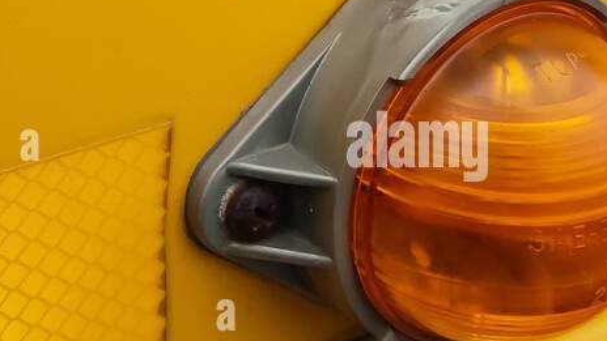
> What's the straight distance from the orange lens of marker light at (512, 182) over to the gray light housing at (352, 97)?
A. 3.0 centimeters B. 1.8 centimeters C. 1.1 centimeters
A
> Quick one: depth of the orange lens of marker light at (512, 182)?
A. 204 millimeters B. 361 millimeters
B
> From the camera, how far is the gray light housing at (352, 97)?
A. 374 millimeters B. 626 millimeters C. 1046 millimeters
A
